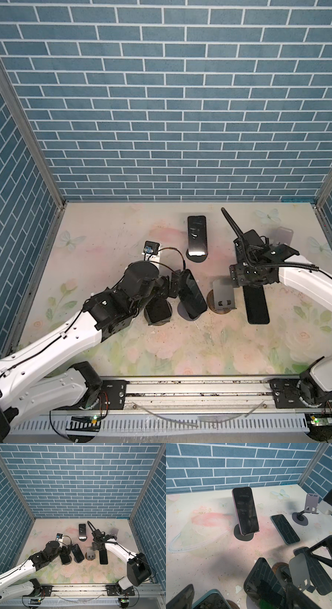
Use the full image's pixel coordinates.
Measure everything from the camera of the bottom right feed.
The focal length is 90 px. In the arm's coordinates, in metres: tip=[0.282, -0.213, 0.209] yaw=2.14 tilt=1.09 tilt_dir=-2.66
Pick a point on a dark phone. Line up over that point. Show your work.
Dark phone: at (262, 579)
Where the gripper would land: (226, 599)
Gap right in the picture ≈ 0.061 m
Gap up in the picture ≈ 0.024 m
Picture right, in the arm's axes = (cos(yaw), sin(yaw)) = (cos(2.14), sin(2.14)) = (-0.539, 0.842)
Picture up, in the arm's axes = (-sin(yaw), cos(yaw)) = (-0.842, -0.539)
Move = gap right · picture right + gap up · picture up = 0.061 · (-0.539, 0.842) + 0.024 · (-0.842, -0.539) = (-0.053, 0.038) m
Goal = tip + move = (0.282, -0.213) + (-0.053, 0.038) = (0.229, -0.175) m
Length of the move = √((-0.053)² + 0.038²) = 0.065 m
Lined up to begin with (within 0.02 m)? 0.065 ≥ 0.02, so no
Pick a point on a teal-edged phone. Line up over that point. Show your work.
Teal-edged phone: at (210, 599)
Where the gripper would land: (226, 599)
Gap right in the picture ≈ -0.030 m
Gap up in the picture ≈ -0.007 m
Picture right, in the arm's axes = (cos(yaw), sin(yaw)) = (cos(2.14), sin(2.14)) = (-0.539, 0.842)
Picture up, in the arm's axes = (-sin(yaw), cos(yaw)) = (-0.842, -0.539)
Move = gap right · picture right + gap up · picture up = -0.030 · (-0.539, 0.842) + (-0.007) · (-0.842, -0.539) = (0.022, -0.021) m
Goal = tip + move = (0.282, -0.213) + (0.022, -0.021) = (0.304, -0.234) m
Length of the move = √(0.022² + (-0.021)²) = 0.030 m
Lined up to begin with (within 0.02 m)? 0.030 ≥ 0.02, so no
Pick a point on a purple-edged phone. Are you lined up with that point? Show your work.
Purple-edged phone: at (245, 513)
Where the gripper would land: (226, 599)
Gap right in the picture ≈ 0.043 m
Gap up in the picture ≈ 0.221 m
Picture right, in the arm's axes = (cos(yaw), sin(yaw)) = (cos(2.14), sin(2.14)) = (-0.539, 0.842)
Picture up, in the arm's axes = (-sin(yaw), cos(yaw)) = (-0.842, -0.539)
Move = gap right · picture right + gap up · picture up = 0.043 · (-0.539, 0.842) + 0.221 · (-0.842, -0.539) = (-0.209, -0.083) m
Goal = tip + move = (0.282, -0.213) + (-0.209, -0.083) = (0.073, -0.296) m
Length of the move = √((-0.209)² + (-0.083)²) = 0.225 m
Lined up (within 0.02 m)? 0.225 ≥ 0.02, so no
